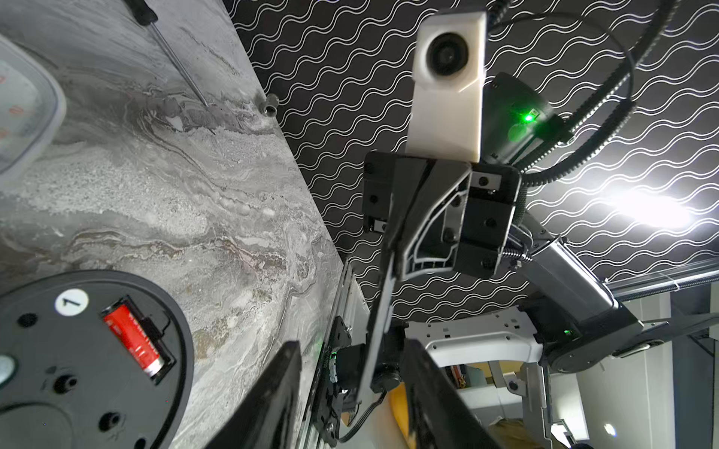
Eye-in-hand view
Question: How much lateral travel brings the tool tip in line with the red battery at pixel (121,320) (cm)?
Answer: 14.3 cm left

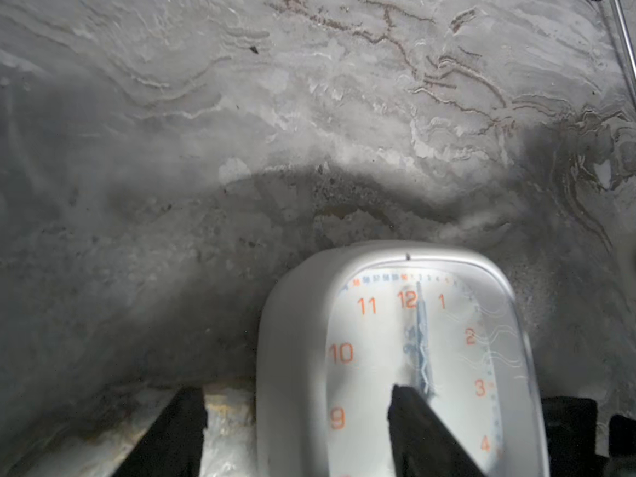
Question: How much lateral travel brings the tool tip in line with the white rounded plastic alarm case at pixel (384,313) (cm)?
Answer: 3.2 cm right

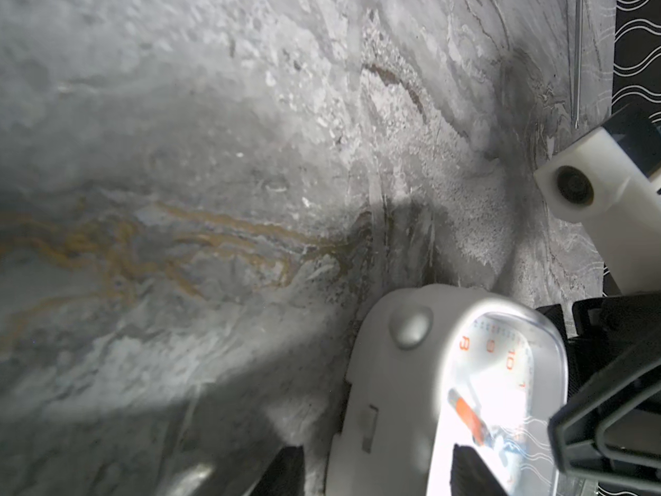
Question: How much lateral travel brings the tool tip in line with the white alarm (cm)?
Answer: 0.9 cm right

